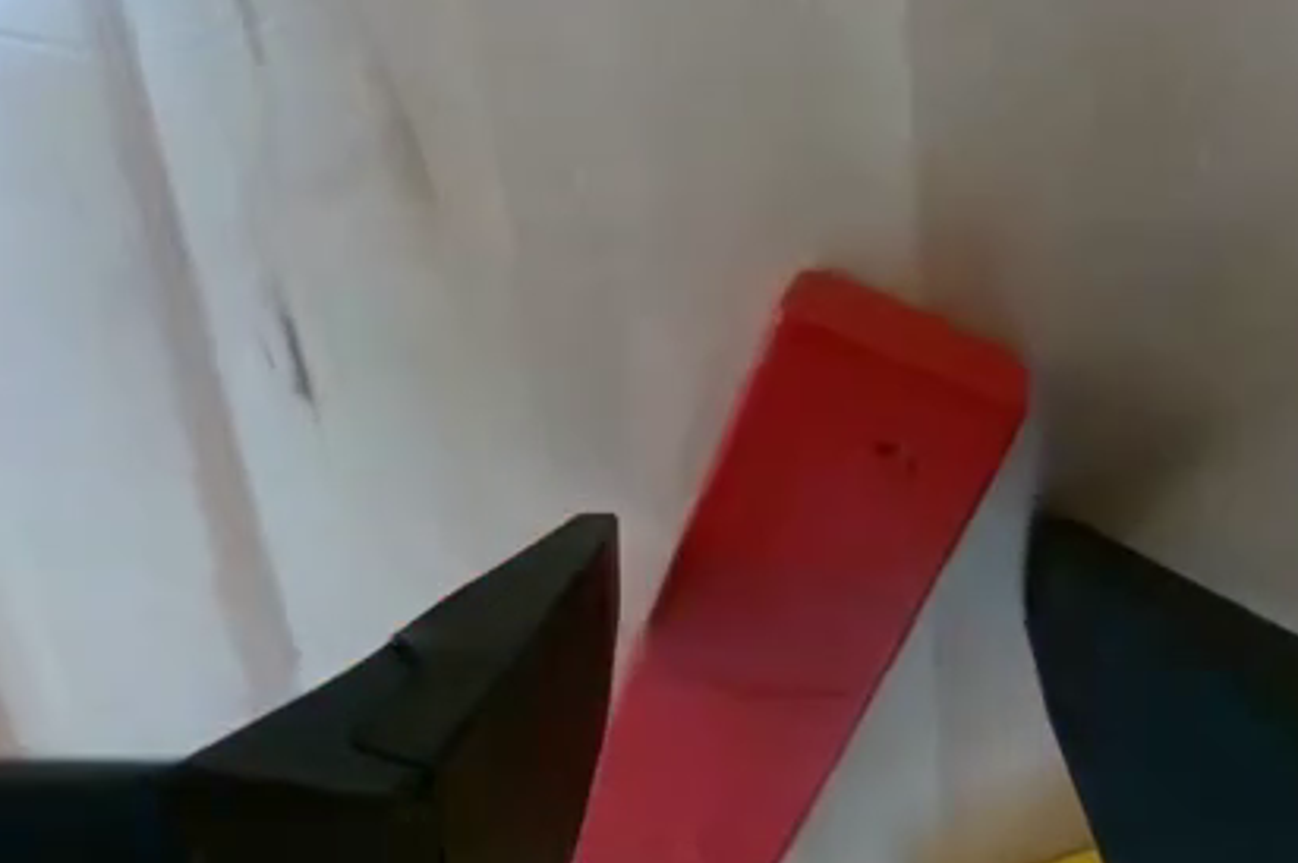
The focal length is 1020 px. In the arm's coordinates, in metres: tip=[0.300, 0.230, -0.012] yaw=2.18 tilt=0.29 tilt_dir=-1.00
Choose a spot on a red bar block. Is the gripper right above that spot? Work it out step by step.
Red bar block: at (883, 407)
Where the gripper would land: (841, 568)
Offset right in the image ≈ 0.006 m
Offset up in the image ≈ 0.024 m
Image right, in the arm's axes = (cos(yaw), sin(yaw)) = (cos(2.18), sin(2.18)) = (-0.572, 0.820)
Image up, in the arm's axes = (-sin(yaw), cos(yaw)) = (-0.820, -0.572)
Move = offset right * image right + offset up * image up = 0.006 * (-0.572, 0.820) + 0.024 * (-0.820, -0.572) = (-0.023, -0.009) m
New position = tip + move = (0.300, 0.230) + (-0.023, -0.009) = (0.277, 0.221) m
Length of the move = sqrt((-0.023)^2 + (-0.009)^2) = 0.025 m
Lined up (within 0.02 m)? 0.025 >= 0.02, so no
